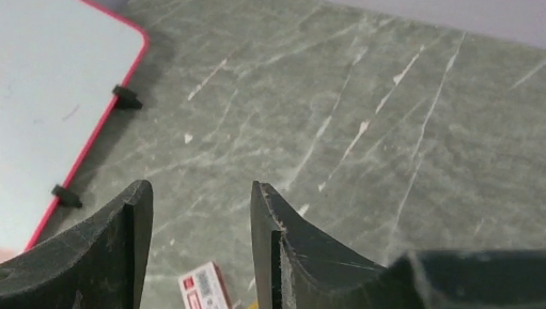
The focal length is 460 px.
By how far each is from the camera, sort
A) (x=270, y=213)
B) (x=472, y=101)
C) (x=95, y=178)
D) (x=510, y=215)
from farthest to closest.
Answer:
1. (x=95, y=178)
2. (x=472, y=101)
3. (x=510, y=215)
4. (x=270, y=213)

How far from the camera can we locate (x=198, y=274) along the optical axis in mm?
438

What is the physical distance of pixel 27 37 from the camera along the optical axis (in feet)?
1.843

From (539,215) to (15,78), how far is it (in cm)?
57.7

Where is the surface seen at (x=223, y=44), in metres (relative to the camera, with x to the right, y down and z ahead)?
(-0.071, -0.156, 0.646)

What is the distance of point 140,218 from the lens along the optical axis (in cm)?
12.6

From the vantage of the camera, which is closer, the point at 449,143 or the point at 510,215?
the point at 510,215

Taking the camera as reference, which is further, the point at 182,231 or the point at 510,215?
the point at 182,231

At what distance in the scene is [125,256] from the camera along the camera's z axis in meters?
0.108

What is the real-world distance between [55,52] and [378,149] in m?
0.418

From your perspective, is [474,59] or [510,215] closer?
[510,215]

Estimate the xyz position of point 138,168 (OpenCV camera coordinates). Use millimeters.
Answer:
(-166, 17, 556)

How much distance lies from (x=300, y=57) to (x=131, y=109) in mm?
238

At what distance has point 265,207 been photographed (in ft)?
0.383

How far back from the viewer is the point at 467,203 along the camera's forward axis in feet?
1.423

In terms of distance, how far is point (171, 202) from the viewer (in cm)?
51.4

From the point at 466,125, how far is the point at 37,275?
0.468 m

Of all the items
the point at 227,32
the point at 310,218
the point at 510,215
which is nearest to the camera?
the point at 510,215

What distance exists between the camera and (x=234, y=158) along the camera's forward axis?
528 millimetres

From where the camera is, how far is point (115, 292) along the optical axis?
9.7 centimetres

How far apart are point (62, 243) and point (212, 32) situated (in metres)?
0.613

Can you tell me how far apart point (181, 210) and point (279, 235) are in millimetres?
424

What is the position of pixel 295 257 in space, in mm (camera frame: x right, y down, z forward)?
(4, 18, 86)
